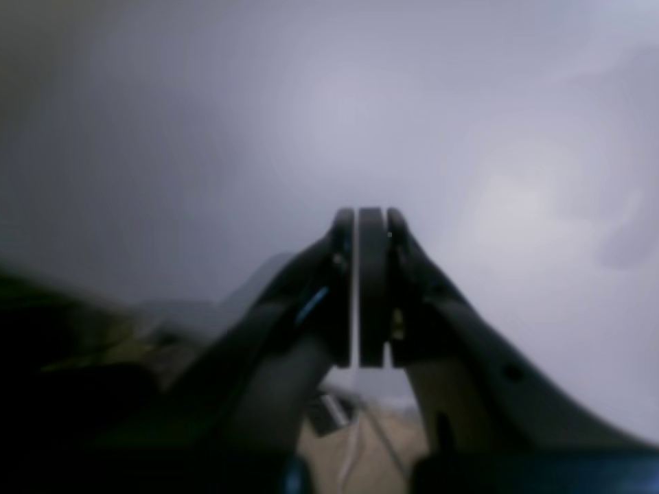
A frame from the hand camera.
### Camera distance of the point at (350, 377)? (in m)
It's roughly 0.180 m from the lens.

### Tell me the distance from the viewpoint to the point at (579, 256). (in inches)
About 6.5 in from the camera.

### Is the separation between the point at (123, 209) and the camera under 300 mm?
yes

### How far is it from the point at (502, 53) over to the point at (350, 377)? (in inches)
That's roughly 6.8 in.

